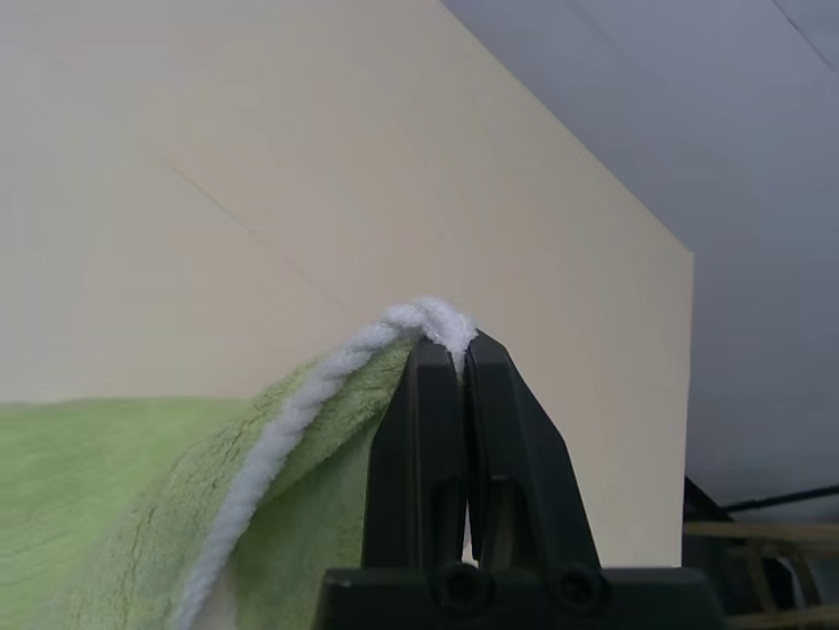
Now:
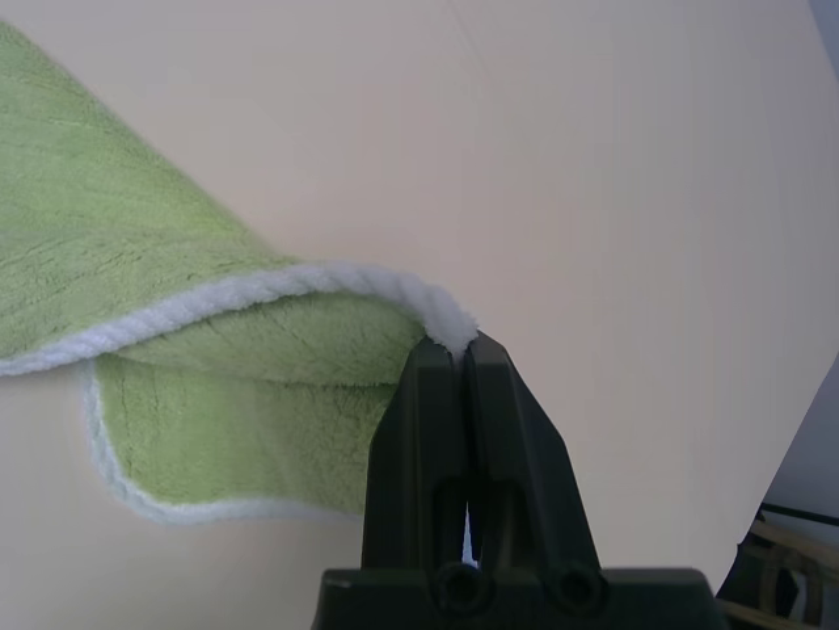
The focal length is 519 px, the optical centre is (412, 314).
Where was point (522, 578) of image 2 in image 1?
on the gripper
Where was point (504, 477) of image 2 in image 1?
on the gripper
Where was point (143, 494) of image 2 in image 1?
out of view
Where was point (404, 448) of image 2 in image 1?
on the gripper
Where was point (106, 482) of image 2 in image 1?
out of view
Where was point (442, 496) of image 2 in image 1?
on the gripper
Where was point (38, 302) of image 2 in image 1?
out of view
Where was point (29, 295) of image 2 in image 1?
out of view
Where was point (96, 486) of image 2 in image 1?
out of view
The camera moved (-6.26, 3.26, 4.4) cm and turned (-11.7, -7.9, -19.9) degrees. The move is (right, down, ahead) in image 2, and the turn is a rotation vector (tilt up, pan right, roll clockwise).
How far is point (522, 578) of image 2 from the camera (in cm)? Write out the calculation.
Match in image 1: it moves with the camera, so can't triangulate
Estimated depth ≈ 6.5 cm
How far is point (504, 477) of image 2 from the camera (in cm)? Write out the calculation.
Match in image 1: it moves with the camera, so can't triangulate
Estimated depth ≈ 8.2 cm
